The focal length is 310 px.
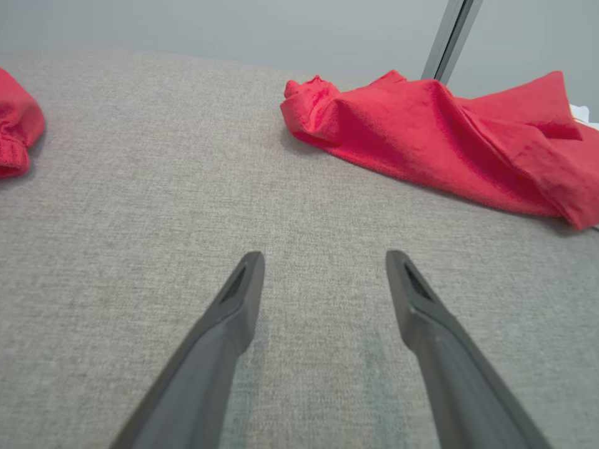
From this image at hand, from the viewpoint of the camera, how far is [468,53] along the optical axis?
611 millimetres

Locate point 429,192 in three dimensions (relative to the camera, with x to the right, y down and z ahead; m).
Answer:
(0.085, -0.021, 0.193)

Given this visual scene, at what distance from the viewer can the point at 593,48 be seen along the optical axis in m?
0.57

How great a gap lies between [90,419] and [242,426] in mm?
50

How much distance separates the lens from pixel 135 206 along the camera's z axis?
165 mm

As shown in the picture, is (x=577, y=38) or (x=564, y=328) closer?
(x=564, y=328)

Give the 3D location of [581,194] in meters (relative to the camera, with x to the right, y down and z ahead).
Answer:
(0.170, -0.019, 0.164)

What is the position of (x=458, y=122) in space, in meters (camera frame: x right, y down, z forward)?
(0.097, -0.063, 0.179)

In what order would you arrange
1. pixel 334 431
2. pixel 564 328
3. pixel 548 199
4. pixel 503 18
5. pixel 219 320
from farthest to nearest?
pixel 503 18 > pixel 548 199 > pixel 564 328 > pixel 334 431 > pixel 219 320

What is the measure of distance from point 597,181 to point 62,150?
320 millimetres

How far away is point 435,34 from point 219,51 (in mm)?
421

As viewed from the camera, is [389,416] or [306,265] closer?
[389,416]

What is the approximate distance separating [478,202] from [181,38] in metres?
0.62

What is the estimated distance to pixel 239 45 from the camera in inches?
23.71

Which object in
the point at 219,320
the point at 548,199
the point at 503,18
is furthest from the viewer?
the point at 503,18

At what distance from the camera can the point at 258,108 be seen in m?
0.25

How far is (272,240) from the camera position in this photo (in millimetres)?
156

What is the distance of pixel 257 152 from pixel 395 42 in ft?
1.78

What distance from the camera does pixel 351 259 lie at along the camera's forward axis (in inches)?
5.95

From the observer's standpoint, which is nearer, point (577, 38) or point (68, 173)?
point (68, 173)

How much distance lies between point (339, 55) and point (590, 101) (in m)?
0.61

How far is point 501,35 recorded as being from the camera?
22.85 inches

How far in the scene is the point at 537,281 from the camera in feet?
0.50
